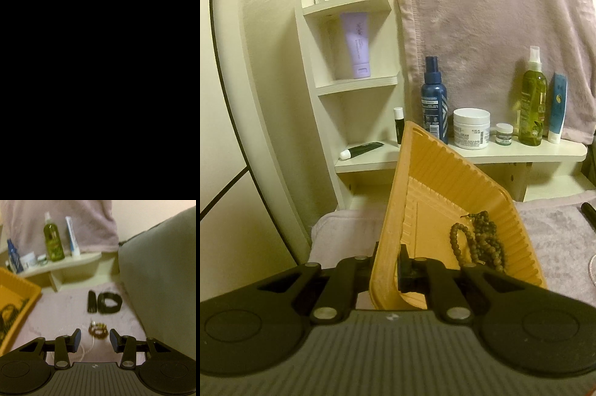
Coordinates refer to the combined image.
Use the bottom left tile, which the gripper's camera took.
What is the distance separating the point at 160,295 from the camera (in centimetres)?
15.7

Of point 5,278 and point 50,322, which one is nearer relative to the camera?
point 50,322

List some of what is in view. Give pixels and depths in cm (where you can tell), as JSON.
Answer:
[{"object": "small gold-brown beaded bracelet", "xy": [99, 331]}, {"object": "white pearl strand", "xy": [93, 343]}, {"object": "pale lilac towel", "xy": [65, 308], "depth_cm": 29.3}]

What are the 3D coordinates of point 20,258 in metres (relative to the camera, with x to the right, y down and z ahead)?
(-0.284, -0.151, 0.321)

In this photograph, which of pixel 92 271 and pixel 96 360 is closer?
pixel 96 360

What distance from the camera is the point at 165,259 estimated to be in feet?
0.463

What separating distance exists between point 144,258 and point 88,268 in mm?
261

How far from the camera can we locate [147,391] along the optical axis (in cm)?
3.2

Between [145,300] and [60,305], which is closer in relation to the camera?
[145,300]

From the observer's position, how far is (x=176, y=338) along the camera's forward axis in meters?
0.129

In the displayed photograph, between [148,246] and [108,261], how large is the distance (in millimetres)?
232

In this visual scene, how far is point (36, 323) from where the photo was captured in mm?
258

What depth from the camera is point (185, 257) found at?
0.355ft

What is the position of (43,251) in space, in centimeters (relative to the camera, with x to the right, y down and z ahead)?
(-19.9, -17.6, 35.5)

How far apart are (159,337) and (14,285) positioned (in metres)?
0.452

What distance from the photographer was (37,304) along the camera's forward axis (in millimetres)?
323

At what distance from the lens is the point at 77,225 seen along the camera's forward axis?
0.307 metres

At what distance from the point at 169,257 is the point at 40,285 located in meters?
0.466
